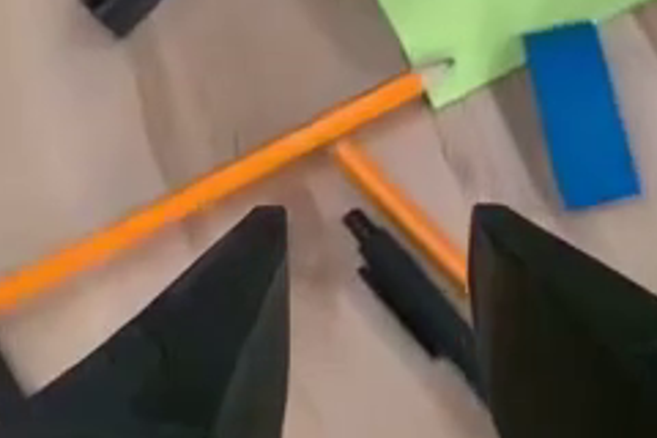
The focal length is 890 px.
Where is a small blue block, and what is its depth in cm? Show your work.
Location: (568, 58)
Endpoints: (558, 27), (602, 200)
Size in pixels = √((602 − 558)² + (200 − 27)²) = 179 px
Physical size ≈ 4.8 cm
Distance from the camera = focal length × physical size / size in pixels = 890 × 4.8 / 179 = 23.9 cm
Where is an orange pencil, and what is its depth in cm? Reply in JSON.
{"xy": [395, 94], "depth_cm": 24.6}
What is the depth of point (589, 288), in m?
0.08
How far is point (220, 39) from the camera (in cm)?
27.7
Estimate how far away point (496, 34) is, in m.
0.25
